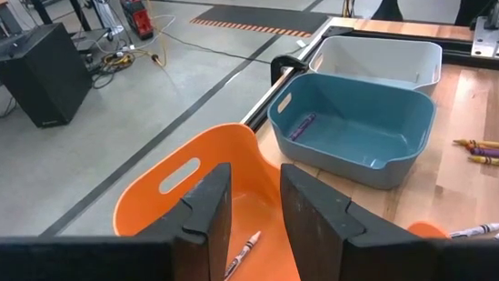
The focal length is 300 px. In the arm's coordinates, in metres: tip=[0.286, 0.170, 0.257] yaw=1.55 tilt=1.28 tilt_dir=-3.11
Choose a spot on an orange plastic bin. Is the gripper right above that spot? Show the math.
Orange plastic bin: at (225, 145)
Going straight down, the gripper lands: below the image
Gap right in the image ≈ -0.043 m
Gap up in the image ≈ 0.208 m
Image right, in the arm's axes = (cos(yaw), sin(yaw)) = (cos(1.55), sin(1.55)) = (0.021, 1.000)
Image up, in the arm's axes = (-sin(yaw), cos(yaw)) = (-1.000, 0.021)
Move = gap right · image right + gap up · image up = -0.043 · (0.021, 1.000) + 0.208 · (-1.000, 0.021) = (-0.209, -0.039) m
Target = tip + move = (0.286, 0.170) + (-0.209, -0.039) = (0.077, 0.131) m
Distance to move = √((-0.209)² + (-0.039)²) = 0.213 m
Lined up (within 0.02 m)? 0.213 ≥ 0.02, so no
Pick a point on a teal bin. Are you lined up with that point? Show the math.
Teal bin: at (351, 125)
Going straight down, the gripper lands: below the image
Gap right in the image ≈ 0.153 m
Gap up in the image ≈ 0.317 m
Image right, in the arm's axes = (cos(yaw), sin(yaw)) = (cos(1.55), sin(1.55)) = (0.021, 1.000)
Image up, in the arm's axes = (-sin(yaw), cos(yaw)) = (-1.000, 0.021)
Move = gap right · image right + gap up · image up = 0.153 · (0.021, 1.000) + 0.317 · (-1.000, 0.021) = (-0.314, 0.160) m
Target = tip + move = (0.286, 0.170) + (-0.314, 0.160) = (-0.028, 0.330) m
Distance to move = √((-0.314)² + 0.160²) = 0.352 m
Lined up (within 0.02 m)? 0.352 ≥ 0.02, so no
